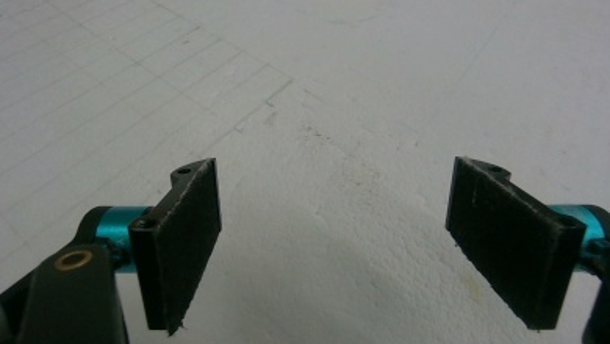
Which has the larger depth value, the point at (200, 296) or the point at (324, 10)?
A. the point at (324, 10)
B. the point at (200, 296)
A.
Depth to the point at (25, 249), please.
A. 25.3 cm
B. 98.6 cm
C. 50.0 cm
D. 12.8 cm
D.
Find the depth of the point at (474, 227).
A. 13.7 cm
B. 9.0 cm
B.
